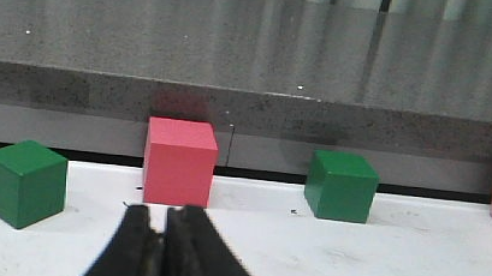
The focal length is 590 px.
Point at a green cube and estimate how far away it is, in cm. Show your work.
Pixel: (24, 175)
Opposite edges: (22, 227), (26, 141)
Size in the image = √((26 - 22)² + (227 - 141)²) = 86 px
Actual size ≈ 7.2 cm
Depth = focal length × actual size / size in the image = 590 × 7.2 / 86 = 49.4 cm
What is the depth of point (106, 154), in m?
0.603
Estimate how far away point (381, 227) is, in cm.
55.2
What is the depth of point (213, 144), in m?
0.522
